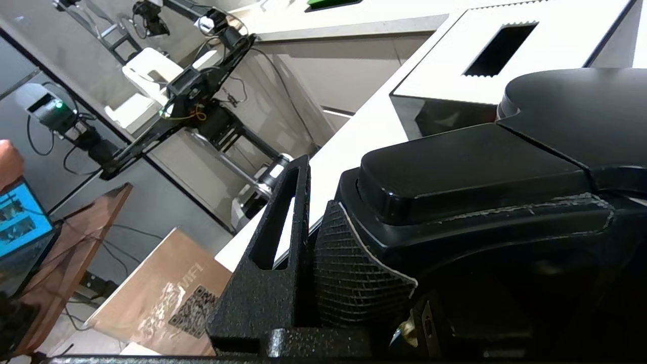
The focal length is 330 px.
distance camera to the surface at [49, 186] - 129 centimeters
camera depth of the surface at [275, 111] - 175 centimeters
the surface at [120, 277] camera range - 137 centimeters
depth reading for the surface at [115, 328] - 29 centimeters
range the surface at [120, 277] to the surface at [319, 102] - 113 centimeters
